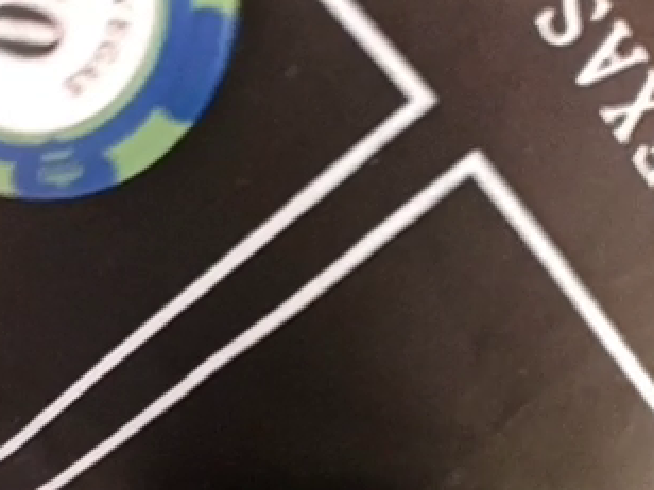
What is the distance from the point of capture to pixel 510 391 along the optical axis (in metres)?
0.082

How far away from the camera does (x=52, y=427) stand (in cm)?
8.5

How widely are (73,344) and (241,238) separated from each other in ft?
0.080

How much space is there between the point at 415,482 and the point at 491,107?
0.048 meters

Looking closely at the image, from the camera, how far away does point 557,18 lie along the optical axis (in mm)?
63

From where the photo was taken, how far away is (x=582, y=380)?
0.081 meters

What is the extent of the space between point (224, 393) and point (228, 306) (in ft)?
0.039

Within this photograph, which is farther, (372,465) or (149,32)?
(372,465)

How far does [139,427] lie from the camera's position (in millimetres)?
84

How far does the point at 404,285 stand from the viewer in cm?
7.5

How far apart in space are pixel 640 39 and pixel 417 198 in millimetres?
27

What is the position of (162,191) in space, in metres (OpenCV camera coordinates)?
(-0.016, -0.005, 0.071)

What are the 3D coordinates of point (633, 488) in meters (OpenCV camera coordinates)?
(0.042, 0.033, 0.089)

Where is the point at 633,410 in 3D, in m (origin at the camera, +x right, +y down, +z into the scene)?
(0.038, 0.021, 0.083)

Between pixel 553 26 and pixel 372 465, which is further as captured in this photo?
pixel 372 465

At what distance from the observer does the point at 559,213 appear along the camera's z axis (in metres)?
0.072

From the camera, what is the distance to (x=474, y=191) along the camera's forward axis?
71 mm

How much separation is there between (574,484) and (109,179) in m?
0.069

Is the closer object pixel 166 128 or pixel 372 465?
pixel 166 128

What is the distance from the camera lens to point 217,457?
86 millimetres
